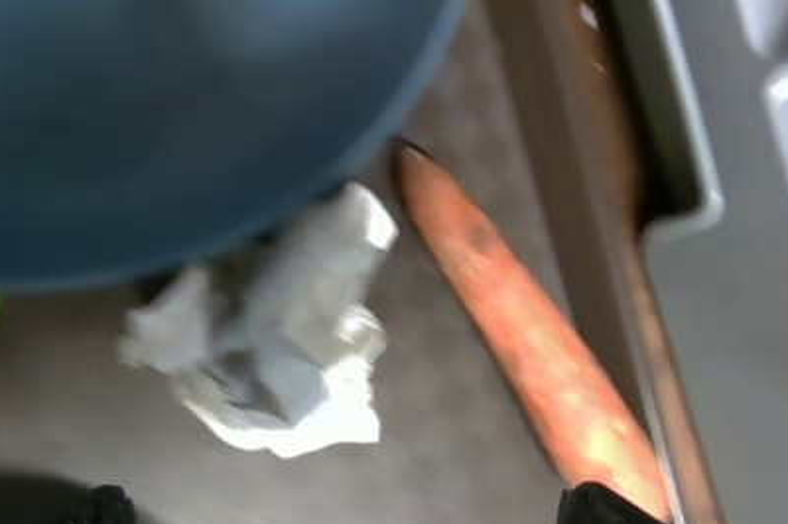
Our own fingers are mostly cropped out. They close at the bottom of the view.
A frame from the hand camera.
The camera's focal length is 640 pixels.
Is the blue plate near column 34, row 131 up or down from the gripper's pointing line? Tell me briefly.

Move up.

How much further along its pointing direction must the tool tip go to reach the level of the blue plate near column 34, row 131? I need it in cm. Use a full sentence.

The blue plate near column 34, row 131 lies ahead of the gripper tips, along the gripper axis, by 8.8 centimeters.

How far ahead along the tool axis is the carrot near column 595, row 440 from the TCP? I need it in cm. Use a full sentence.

Looking down the gripper's axis, the fingertips are behind the carrot near column 595, row 440 by 7.6 centimeters.

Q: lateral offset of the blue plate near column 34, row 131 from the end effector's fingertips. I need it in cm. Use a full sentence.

The sideways correction needed to align the end effector with the blue plate near column 34, row 131 is 7.6 centimeters left.

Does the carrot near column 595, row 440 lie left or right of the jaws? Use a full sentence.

To line up with the carrot near column 595, row 440, the gripper must shift right.

